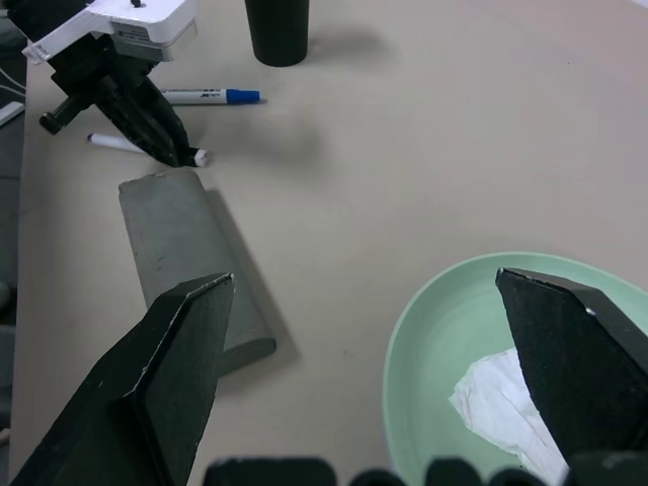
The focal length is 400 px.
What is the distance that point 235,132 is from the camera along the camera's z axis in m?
0.358

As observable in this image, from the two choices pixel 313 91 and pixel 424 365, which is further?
pixel 313 91

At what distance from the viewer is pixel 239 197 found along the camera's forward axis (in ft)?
1.030

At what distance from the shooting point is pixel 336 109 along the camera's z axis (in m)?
0.381

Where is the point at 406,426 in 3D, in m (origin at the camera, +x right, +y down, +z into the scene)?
(0.043, 0.092, 0.198)

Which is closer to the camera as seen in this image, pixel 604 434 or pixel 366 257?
pixel 604 434

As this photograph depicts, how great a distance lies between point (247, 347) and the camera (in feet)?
0.711

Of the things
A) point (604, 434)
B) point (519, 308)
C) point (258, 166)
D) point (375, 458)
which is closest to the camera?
point (604, 434)

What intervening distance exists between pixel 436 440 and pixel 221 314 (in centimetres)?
15.9

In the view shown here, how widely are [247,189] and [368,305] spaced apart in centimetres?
13.6

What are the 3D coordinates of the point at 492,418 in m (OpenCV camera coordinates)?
(0.090, 0.091, 0.206)

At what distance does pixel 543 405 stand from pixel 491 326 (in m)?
0.162

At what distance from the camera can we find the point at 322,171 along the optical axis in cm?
33.2

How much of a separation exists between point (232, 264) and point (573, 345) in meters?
0.201

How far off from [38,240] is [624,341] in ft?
1.104

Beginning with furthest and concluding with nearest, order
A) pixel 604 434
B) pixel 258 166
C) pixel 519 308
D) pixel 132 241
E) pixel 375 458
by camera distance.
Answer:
pixel 258 166
pixel 132 241
pixel 375 458
pixel 519 308
pixel 604 434

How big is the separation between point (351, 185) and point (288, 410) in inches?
7.03

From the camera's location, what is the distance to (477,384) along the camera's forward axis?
21.7 cm

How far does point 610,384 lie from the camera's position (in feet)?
0.218

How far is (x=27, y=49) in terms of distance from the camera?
23.0 centimetres

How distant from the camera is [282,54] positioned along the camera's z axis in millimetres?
401

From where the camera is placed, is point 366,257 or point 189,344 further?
point 366,257

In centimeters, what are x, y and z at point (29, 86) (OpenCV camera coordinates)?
(-28.7, -15.5, 39.0)
